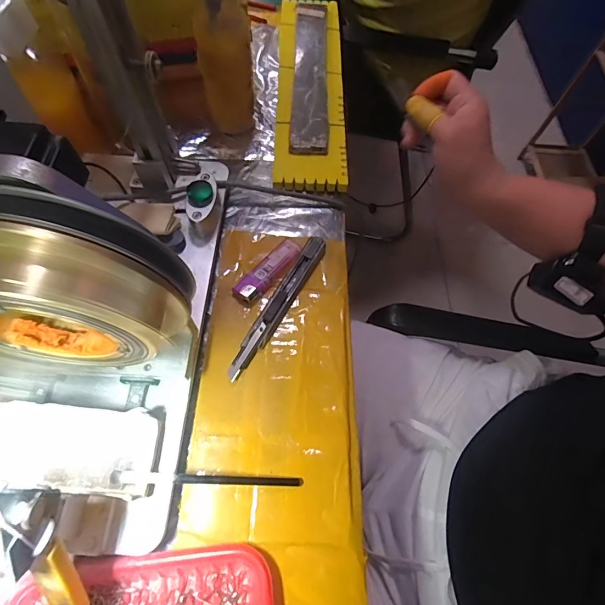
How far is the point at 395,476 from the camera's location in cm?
44.1

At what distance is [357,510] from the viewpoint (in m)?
0.287

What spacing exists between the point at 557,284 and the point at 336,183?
0.241 meters

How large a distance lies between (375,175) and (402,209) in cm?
15.0

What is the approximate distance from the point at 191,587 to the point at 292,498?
0.282 feet

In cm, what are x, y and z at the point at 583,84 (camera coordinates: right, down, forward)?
(95.6, -74.1, 131.3)

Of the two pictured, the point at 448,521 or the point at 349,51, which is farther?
the point at 349,51

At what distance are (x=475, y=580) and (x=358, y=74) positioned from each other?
3.058 ft

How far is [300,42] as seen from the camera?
1.696 ft

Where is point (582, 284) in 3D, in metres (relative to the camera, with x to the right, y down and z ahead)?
(0.272, -0.018, 0.375)

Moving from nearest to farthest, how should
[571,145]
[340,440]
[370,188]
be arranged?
1. [340,440]
2. [370,188]
3. [571,145]

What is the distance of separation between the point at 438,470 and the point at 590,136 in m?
1.688

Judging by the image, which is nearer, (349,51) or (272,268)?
(272,268)

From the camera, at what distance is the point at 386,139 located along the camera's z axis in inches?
40.65

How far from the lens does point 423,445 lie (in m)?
0.442

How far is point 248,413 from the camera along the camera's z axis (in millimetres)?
312

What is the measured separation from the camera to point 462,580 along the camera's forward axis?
1.125 ft

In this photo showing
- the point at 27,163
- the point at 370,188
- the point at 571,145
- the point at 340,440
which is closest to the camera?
the point at 27,163

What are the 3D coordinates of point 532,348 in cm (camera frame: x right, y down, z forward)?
(31.2, 6.3, 52.3)

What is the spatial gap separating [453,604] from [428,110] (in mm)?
468

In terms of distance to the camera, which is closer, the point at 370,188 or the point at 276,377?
the point at 276,377

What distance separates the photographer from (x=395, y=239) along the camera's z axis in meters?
1.336

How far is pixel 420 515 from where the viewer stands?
0.391m
